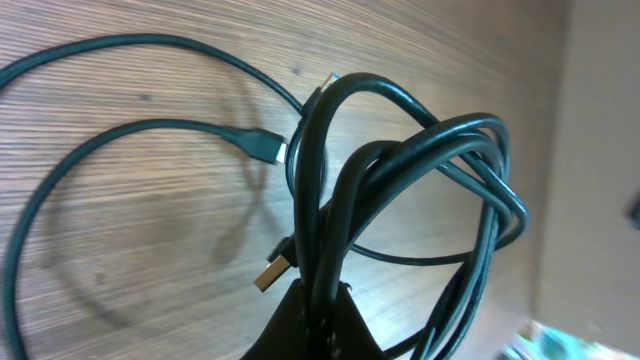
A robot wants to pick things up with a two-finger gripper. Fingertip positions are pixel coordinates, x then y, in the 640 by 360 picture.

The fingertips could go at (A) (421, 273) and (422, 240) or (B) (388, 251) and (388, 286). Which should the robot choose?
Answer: A

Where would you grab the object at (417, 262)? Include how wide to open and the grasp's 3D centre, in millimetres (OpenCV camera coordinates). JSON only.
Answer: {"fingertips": [[418, 271], [420, 245]], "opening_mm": 31, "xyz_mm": [116, 92, 383]}

